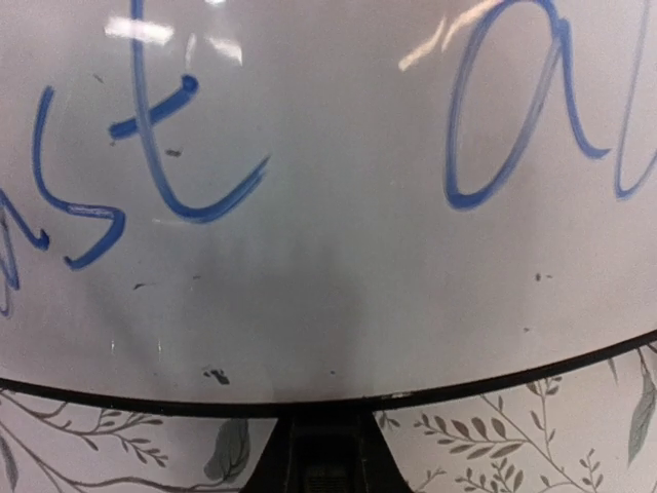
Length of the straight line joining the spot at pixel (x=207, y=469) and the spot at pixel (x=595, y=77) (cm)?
approx 16.2 centimetres
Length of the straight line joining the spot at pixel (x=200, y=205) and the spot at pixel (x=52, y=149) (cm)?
approx 4.2 centimetres
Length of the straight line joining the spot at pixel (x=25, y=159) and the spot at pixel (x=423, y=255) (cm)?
approx 10.3 centimetres
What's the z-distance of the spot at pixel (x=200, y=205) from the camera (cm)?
Approximately 7.2 centimetres.
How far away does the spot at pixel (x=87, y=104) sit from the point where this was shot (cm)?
Close to 6.3 centimetres.
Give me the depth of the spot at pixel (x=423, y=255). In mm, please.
About 80 millimetres.
